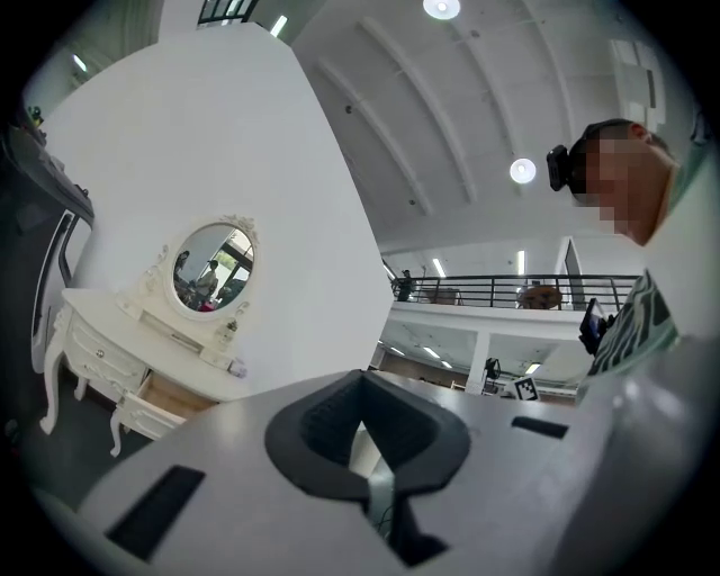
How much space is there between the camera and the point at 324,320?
1.385 meters

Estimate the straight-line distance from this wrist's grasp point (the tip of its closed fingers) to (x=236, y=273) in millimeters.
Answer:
1133

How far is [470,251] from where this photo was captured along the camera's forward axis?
485.6 centimetres

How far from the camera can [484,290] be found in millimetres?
3319

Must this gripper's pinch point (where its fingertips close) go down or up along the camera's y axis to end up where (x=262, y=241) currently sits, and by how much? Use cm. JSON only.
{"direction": "up", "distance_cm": 37.6}

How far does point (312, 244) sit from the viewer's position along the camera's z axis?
129.4 cm

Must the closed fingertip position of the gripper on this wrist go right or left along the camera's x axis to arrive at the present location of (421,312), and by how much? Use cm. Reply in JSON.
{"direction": "right", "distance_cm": 138.6}

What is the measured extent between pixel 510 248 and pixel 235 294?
20.694 ft

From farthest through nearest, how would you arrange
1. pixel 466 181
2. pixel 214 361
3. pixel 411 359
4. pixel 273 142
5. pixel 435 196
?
pixel 411 359 > pixel 435 196 > pixel 466 181 > pixel 273 142 > pixel 214 361

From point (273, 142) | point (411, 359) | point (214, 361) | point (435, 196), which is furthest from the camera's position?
point (411, 359)

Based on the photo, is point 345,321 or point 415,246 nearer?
point 345,321

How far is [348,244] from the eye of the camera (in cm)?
155.9

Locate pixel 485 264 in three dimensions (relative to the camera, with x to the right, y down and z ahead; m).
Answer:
(4.274, -0.838, 4.952)

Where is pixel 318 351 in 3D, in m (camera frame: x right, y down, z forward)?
(-0.329, 0.514, 1.347)

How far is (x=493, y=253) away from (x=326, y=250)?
553.0 centimetres

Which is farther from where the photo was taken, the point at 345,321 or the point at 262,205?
the point at 345,321

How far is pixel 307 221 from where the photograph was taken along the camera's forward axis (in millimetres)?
1259

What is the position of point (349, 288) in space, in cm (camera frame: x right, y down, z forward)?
(-8.7, -1.0, 157.3)

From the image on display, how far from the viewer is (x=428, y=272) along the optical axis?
6.445 m

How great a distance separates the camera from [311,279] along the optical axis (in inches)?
50.94

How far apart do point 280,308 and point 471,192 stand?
5585 mm

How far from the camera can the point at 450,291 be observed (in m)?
3.639

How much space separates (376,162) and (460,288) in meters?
4.249

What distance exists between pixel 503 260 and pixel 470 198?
87.87 inches

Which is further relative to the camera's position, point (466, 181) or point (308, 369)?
point (466, 181)

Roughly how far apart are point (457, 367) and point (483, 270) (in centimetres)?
374.9

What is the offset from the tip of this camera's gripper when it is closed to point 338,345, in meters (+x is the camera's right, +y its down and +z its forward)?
(-0.194, 0.456, 1.379)
